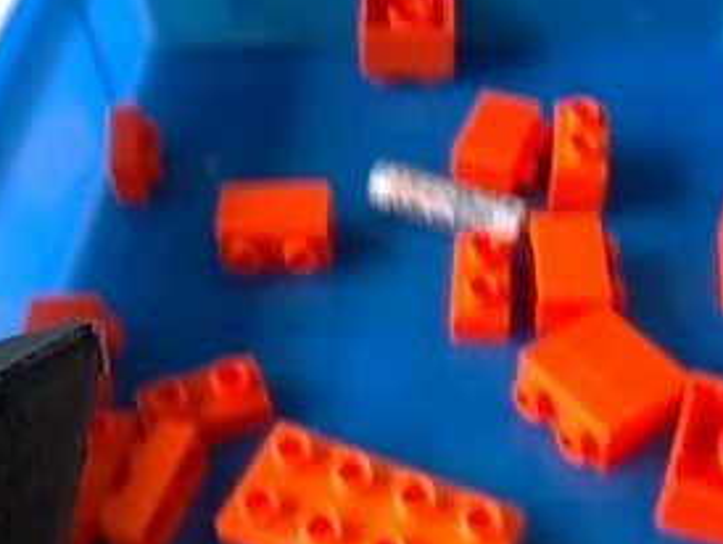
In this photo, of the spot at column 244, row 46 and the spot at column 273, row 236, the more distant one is the spot at column 244, row 46.
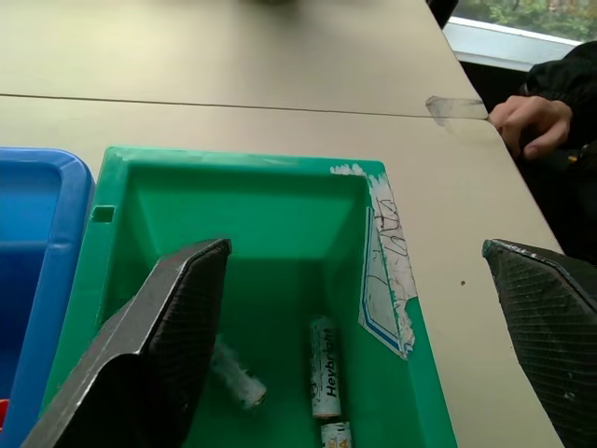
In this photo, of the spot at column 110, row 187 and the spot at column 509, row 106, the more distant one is the spot at column 509, row 106.
